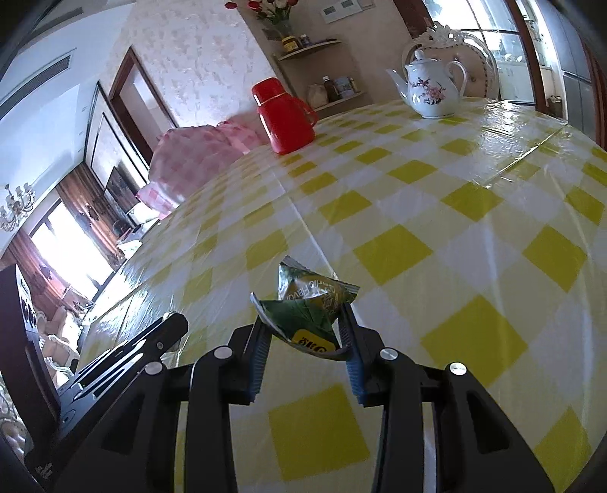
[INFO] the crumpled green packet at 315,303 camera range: 10.4 cm.
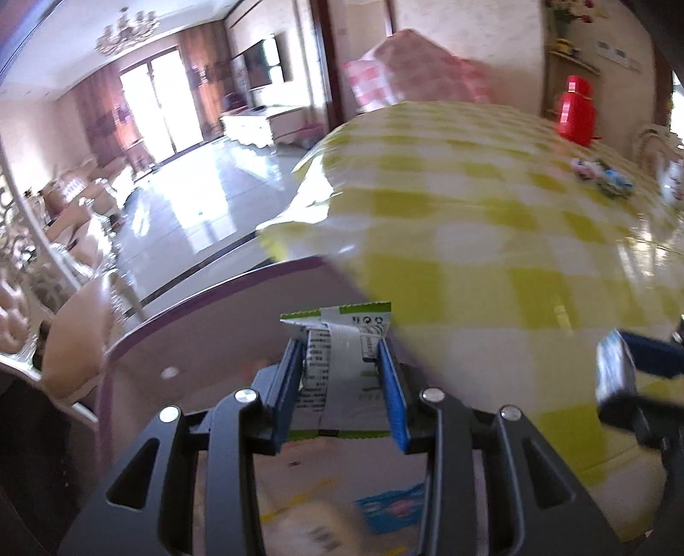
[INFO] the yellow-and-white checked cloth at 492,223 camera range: 21.9 cm.
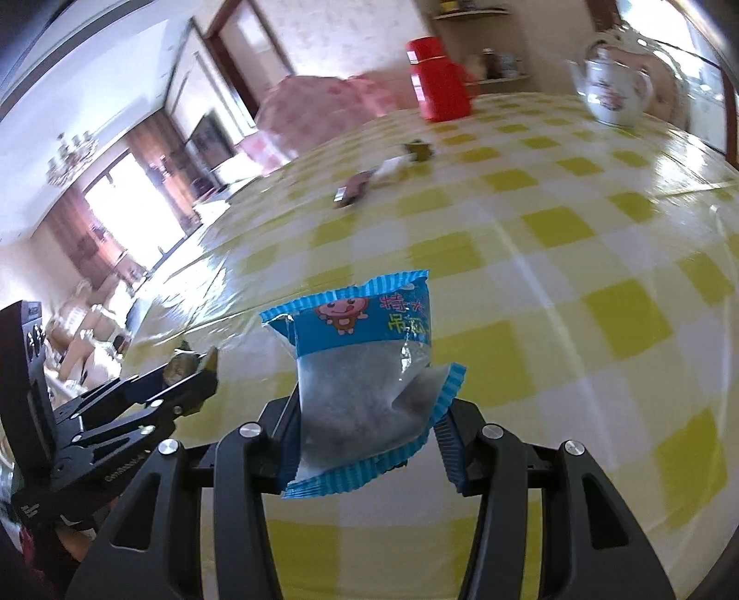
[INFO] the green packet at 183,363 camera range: 16.0 cm.
